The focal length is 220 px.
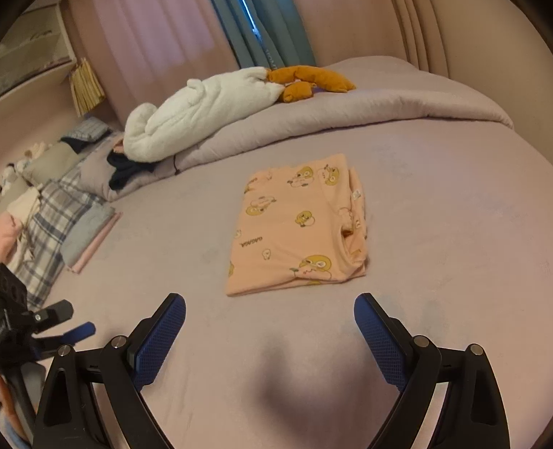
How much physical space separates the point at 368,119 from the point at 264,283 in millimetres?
440

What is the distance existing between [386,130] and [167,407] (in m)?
0.603

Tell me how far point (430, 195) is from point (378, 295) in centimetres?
17.2

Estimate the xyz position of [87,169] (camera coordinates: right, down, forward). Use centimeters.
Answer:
(-79.7, -24.4, 67.1)

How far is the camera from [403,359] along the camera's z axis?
5.9cm

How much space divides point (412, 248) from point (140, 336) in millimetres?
249

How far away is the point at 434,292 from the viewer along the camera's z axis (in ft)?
0.546

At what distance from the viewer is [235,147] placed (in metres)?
0.544

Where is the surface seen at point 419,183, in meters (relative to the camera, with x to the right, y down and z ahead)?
(0.210, -0.062, 0.277)

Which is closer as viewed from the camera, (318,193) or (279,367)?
(279,367)

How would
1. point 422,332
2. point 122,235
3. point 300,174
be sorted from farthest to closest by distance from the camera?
point 122,235 > point 300,174 > point 422,332

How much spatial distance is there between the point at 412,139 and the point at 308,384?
0.453 metres

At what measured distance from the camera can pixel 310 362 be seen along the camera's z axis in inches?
6.44

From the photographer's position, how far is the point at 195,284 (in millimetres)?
272

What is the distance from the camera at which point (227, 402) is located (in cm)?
15.2

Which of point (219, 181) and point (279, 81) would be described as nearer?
point (219, 181)

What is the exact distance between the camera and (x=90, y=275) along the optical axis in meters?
0.402

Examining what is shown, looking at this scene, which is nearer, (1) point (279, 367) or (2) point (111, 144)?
(1) point (279, 367)

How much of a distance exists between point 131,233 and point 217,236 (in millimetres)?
292

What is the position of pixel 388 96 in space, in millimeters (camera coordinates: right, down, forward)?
(257, -296, 405)

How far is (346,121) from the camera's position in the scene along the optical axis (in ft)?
1.508

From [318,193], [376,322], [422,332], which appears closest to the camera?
[376,322]

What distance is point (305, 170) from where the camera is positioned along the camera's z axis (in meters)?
0.342
